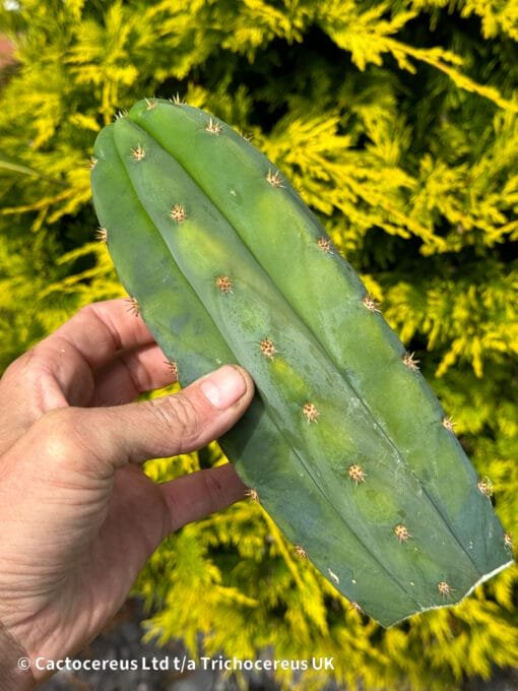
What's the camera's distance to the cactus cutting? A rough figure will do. It's 35 cm away.
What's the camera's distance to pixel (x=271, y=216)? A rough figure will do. It's 36 cm away.
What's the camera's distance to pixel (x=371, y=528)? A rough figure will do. It's 35 cm away.
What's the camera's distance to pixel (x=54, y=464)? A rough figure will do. It's 35 cm away.
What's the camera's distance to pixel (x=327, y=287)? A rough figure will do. It's 35 cm away.
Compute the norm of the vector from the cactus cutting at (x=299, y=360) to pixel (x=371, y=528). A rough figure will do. Straight line: 7 cm.
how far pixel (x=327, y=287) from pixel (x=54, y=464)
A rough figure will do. 12 cm
